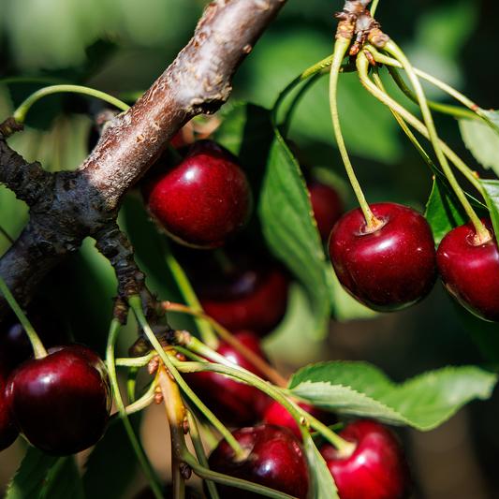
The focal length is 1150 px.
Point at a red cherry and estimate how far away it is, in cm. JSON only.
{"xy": [199, 197], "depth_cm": 27.0}
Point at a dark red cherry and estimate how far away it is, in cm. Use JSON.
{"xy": [61, 400], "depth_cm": 24.2}
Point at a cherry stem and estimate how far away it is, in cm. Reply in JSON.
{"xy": [339, 134], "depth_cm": 26.0}
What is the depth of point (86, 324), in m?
0.313
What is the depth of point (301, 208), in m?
0.291
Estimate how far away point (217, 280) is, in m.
0.318
